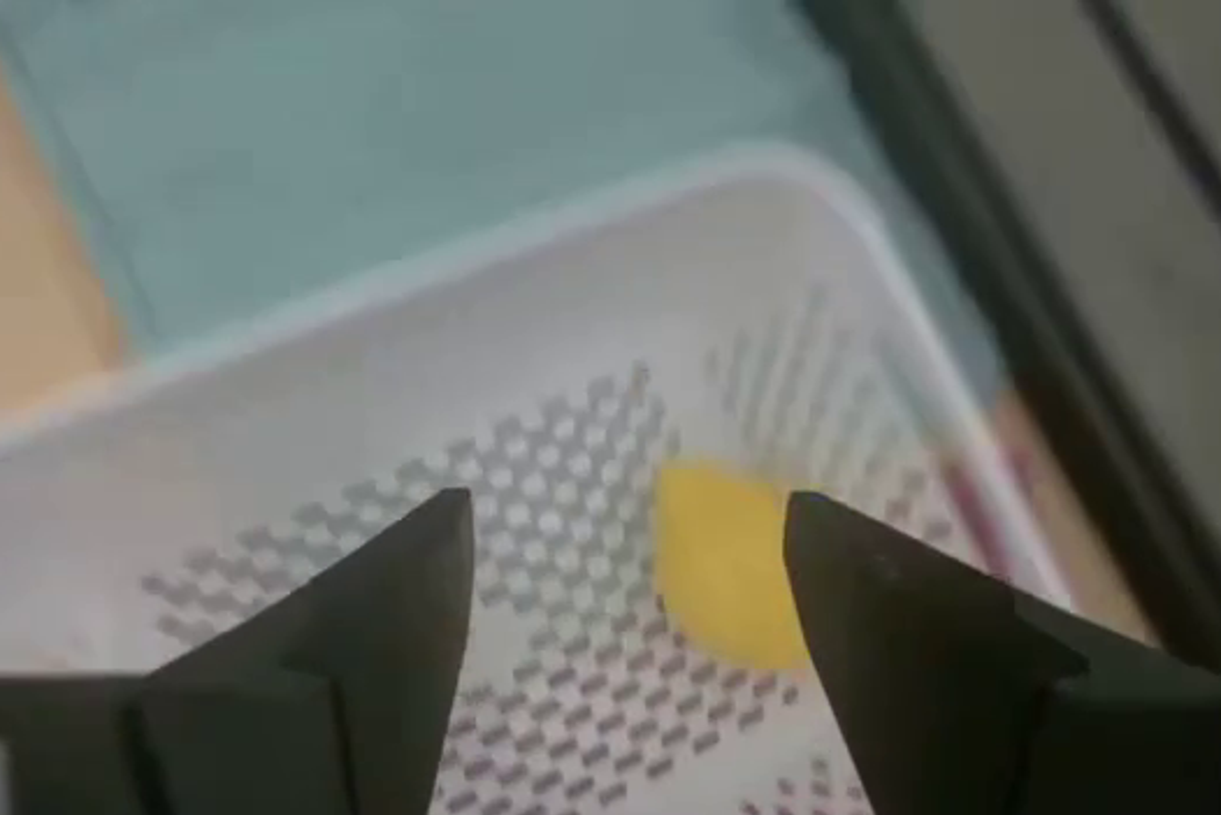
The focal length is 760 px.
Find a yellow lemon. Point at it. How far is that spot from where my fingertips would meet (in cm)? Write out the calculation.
Where the fingertips would meet: pixel (620, 541), depth ≈ 10.9 cm
Yellow lemon: pixel (718, 511), depth ≈ 18.5 cm
Ahead = object depth - fingertip depth = 18.5 - 10.9 = 7.6 cm
Right of the fingertips ≈ 3.2 cm
Down from the fingertips ≈ 0.6 cm
Distance = √(ahead² + right² + down²) = √(7.6² + 3.2² + 0.6²) = 8.3 cm
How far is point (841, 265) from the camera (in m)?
0.16
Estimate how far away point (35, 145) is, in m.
0.21
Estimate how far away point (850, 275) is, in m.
0.16
